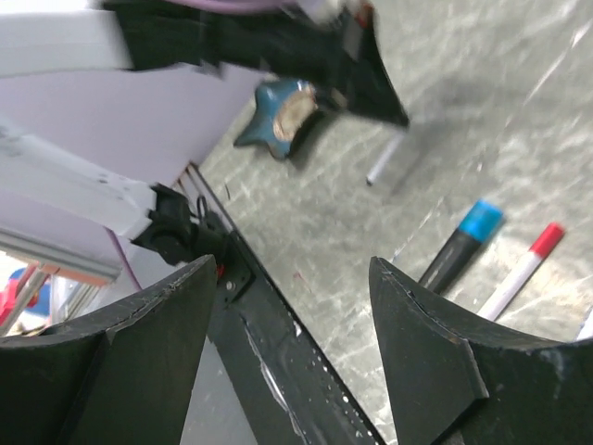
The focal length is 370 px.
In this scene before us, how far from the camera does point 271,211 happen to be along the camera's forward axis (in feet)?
1.820

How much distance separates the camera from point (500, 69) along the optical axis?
0.398m

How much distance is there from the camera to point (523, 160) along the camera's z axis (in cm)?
34.2

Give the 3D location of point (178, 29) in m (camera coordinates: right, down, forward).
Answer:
(-0.100, -0.153, 0.289)

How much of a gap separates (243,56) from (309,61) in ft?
0.199

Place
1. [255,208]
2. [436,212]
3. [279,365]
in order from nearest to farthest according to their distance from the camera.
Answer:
1. [436,212]
2. [279,365]
3. [255,208]

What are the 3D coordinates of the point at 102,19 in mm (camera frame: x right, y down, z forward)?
(-154, -154, 275)

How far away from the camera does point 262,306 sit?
48.3cm

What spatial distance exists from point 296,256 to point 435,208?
19.0cm

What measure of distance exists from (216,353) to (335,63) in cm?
39.7

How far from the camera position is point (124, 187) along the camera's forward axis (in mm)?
447

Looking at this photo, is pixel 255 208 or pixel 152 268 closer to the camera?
pixel 255 208

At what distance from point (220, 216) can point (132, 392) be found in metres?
0.569

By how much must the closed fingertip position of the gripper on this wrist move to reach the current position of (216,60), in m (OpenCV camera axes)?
(-0.071, -0.159, 0.169)

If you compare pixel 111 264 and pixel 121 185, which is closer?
pixel 121 185

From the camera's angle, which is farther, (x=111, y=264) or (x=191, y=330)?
(x=111, y=264)

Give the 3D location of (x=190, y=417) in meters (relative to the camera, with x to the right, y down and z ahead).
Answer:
(-0.152, 0.264, 0.484)

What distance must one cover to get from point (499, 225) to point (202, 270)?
29.7 centimetres

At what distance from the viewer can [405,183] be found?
41.8 centimetres

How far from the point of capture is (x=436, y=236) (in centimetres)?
36.7

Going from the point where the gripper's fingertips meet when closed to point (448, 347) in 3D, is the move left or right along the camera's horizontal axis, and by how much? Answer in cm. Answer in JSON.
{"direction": "right", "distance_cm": 3.2}

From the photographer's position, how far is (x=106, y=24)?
0.913ft

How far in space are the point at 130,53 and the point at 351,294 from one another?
0.313 m

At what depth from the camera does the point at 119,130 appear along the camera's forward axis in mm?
694

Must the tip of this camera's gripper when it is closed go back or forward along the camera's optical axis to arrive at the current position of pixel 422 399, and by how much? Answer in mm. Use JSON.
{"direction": "back", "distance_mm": 67}

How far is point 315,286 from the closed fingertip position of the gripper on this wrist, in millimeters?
299

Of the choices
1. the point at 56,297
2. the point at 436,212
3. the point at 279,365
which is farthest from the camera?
the point at 56,297
